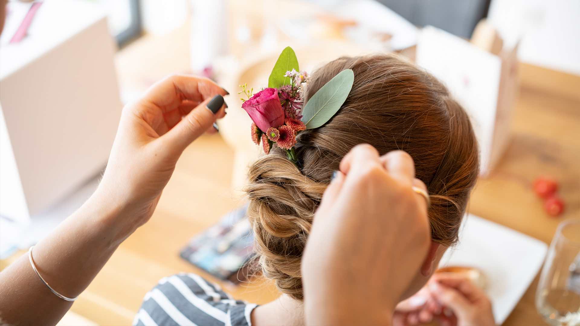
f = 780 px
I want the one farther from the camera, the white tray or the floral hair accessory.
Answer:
the white tray
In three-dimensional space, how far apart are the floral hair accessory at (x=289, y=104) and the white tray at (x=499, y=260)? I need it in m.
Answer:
0.397 metres
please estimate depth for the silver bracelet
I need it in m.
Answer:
0.725 metres
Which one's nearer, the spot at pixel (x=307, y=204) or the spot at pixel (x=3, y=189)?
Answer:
the spot at pixel (x=307, y=204)
